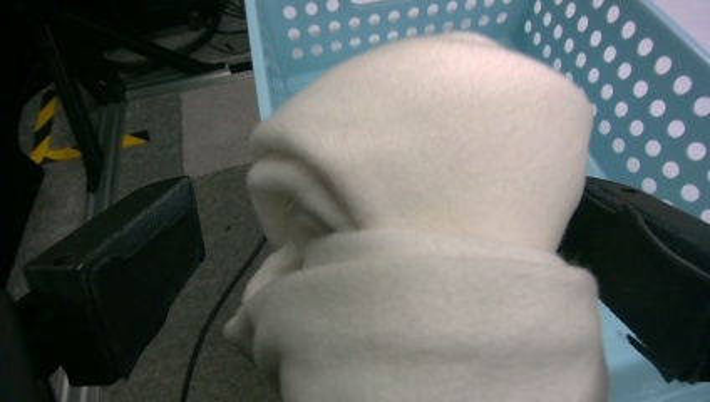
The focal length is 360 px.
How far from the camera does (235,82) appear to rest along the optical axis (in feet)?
4.345

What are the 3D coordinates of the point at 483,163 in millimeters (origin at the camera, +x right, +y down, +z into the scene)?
(21, -6, 60)

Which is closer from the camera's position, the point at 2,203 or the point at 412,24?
the point at 412,24

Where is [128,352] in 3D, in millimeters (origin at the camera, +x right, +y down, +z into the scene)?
(-41, 27, 65)

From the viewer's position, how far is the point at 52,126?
118.5cm

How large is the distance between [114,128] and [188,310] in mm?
681

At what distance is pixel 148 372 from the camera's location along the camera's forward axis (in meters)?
0.849

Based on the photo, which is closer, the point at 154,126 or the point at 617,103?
the point at 617,103

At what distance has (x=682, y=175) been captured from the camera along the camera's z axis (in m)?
0.190

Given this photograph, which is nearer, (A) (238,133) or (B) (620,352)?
(B) (620,352)

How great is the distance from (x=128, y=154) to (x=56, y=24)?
0.391 m

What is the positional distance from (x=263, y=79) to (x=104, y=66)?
1315 millimetres

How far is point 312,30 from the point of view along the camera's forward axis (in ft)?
0.857

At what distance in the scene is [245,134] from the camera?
1.199 meters

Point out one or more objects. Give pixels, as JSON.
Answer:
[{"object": "cloth", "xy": [419, 226]}]

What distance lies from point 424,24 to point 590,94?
0.418ft

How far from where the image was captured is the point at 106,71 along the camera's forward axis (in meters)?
1.182

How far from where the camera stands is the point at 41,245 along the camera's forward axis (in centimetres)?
101.5
